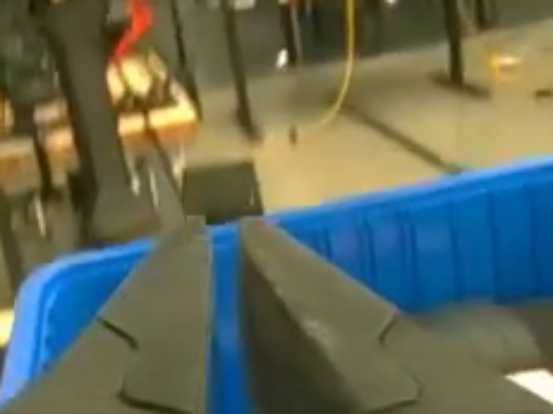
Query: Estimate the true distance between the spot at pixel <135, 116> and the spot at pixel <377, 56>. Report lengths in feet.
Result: 10.1 feet
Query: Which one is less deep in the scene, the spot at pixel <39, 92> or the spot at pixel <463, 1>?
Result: the spot at pixel <39, 92>
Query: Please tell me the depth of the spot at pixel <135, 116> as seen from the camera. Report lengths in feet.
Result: 6.5 feet
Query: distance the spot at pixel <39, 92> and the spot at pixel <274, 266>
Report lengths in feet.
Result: 6.4 feet
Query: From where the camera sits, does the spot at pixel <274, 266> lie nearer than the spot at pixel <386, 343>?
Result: no
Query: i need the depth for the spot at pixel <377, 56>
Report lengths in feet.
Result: 15.9 feet
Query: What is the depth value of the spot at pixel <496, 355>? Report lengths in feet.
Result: 1.8 feet
